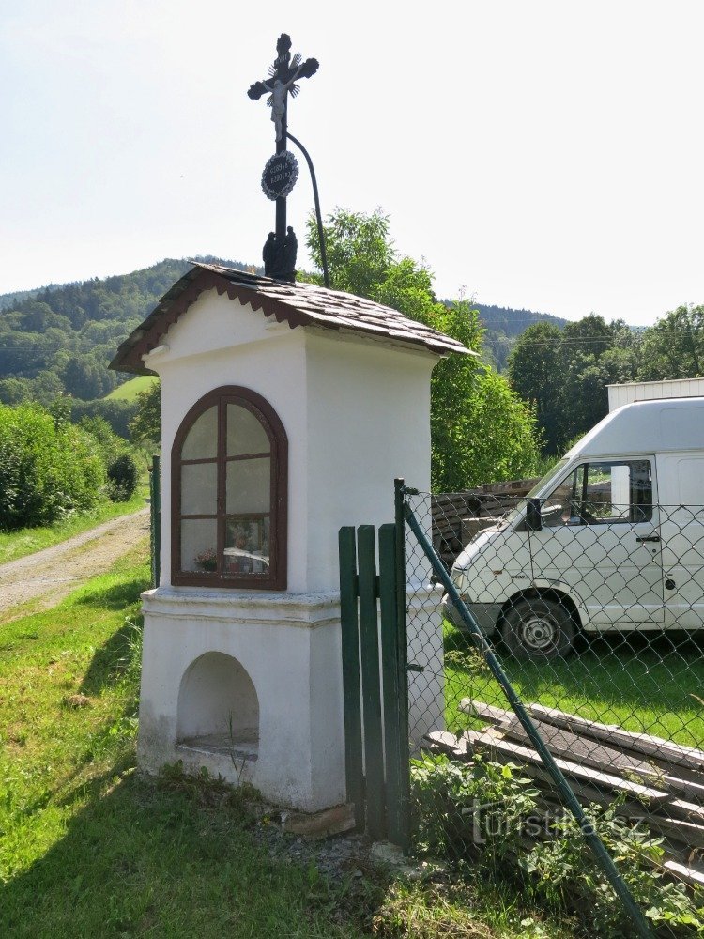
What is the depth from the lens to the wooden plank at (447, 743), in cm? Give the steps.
Opposite edges: (424, 737), (472, 753)
Actual size parallel to the image plane ≈ 27.5 cm
Size in the image = sqrt((472 - 424)^2 + (753 - 737)^2) = 51 px
Focal length ≈ 780 px
Distance from the camera = focal length * actual size / size in the image = 780 * 27.5 / 51 = 420.6 cm
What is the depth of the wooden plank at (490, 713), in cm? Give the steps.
Opposite edges: (459, 703), (511, 720)
Actual size parallel to the image plane ≈ 31.1 cm
Size in the image = sqrt((511 - 459)^2 + (720 - 703)^2) = 55 px
Distance from the camera = focal length * actual size / size in the image = 780 * 31.1 / 55 = 441.1 cm
